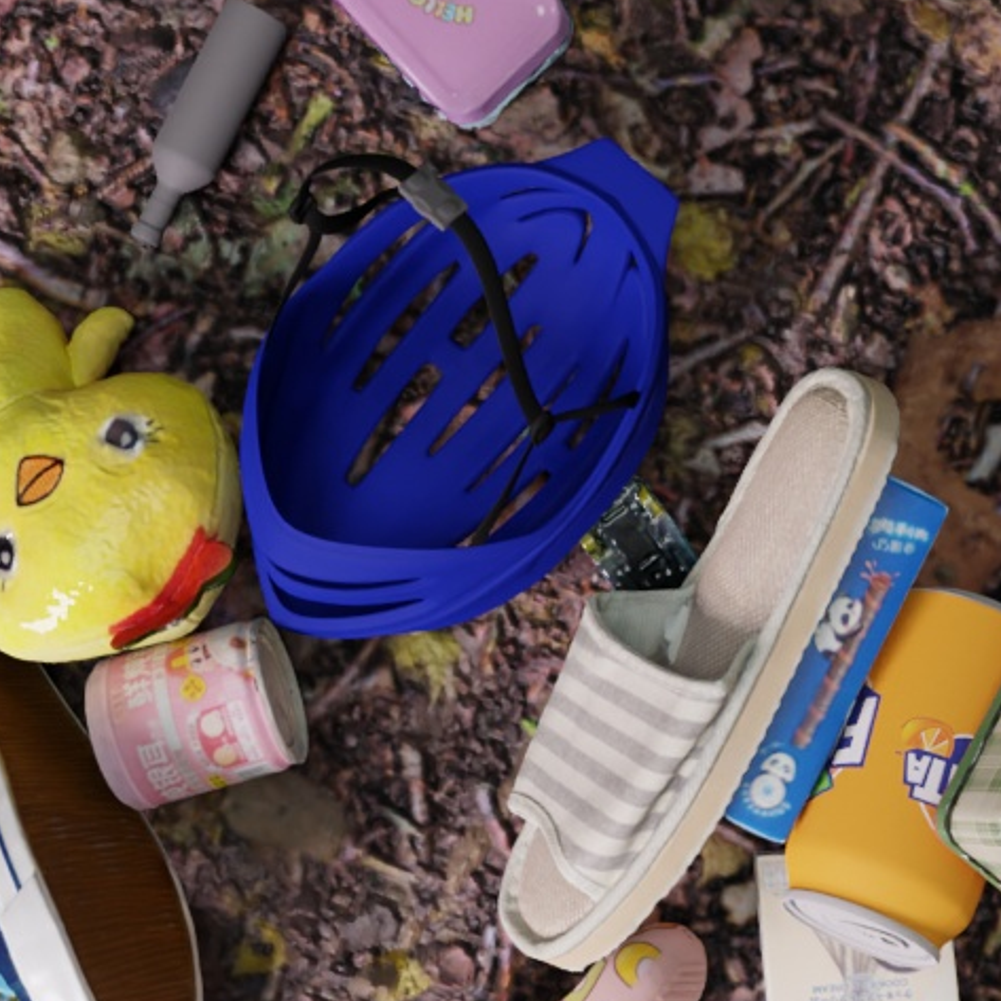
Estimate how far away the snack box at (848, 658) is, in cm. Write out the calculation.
Edge pixels: (920, 489), (754, 837)
Actual size across the line of sight ~ 16.0 cm
Size in the image = sqrt((920 - 754)**2 + (837 - 489)**2) = 386 px
Focal length ~ 1940 px
Depth = focal length * actual size / size in the image = 1940 * 16.0 / 386 = 80.4 cm
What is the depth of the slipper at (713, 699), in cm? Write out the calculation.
Edge pixels: (819, 369), (535, 960)
Actual size across the line of sight ~ 26.5 cm
Size in the image = sqrt((819 - 535)**2 + (960 - 369)**2) = 656 px
Depth = focal length * actual size / size in the image = 1940 * 26.5 / 656 = 78.4 cm
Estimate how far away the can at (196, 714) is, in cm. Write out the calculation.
Edge pixels: (91, 744), (298, 684)
Actual size across the line of sight ~ 9.2 cm
Size in the image = sqrt((298 - 91)**2 + (744 - 684)**2) = 216 px
Depth = focal length * actual size / size in the image = 1940 * 9.2 / 216 = 82.6 cm
